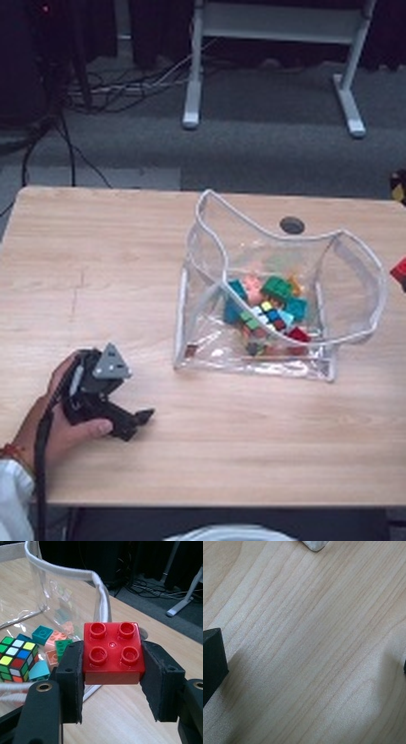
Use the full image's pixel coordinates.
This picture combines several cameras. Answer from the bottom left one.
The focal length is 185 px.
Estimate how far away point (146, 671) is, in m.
0.089
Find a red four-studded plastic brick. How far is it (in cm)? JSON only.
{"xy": [112, 652], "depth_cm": 9.6}
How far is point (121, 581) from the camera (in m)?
1.898
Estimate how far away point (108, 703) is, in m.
0.305
